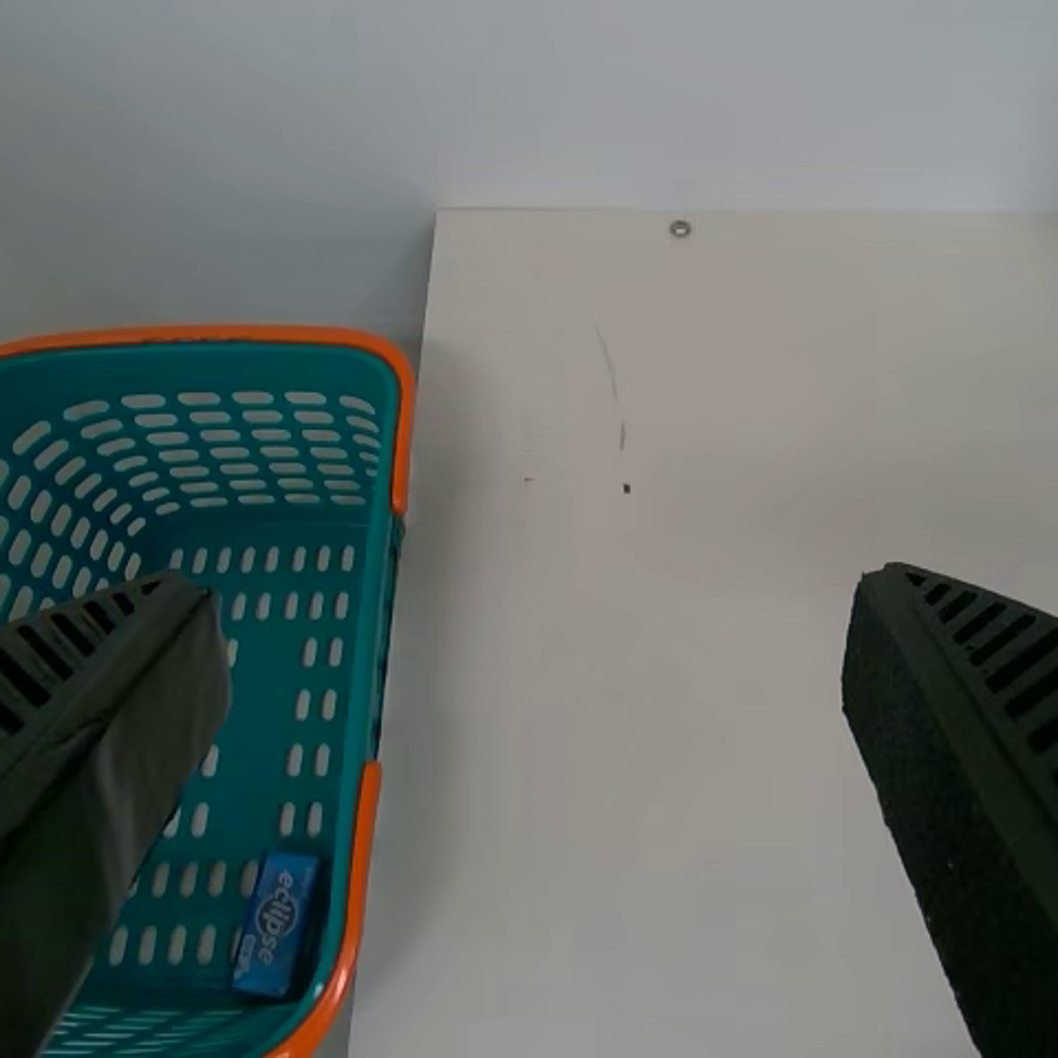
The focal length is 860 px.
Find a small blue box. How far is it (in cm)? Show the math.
Pixel: (276, 929)
Edges: (246, 917), (304, 931)
Size in the image = √((304 − 246)² + (931 − 917)²) = 60 px
Real size ≈ 3.7 cm
Distance = focal length × real size / size in the image = 860 × 3.7 / 60 = 53.0 cm
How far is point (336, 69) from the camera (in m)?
0.512
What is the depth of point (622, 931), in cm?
39.4
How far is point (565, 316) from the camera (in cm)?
56.2
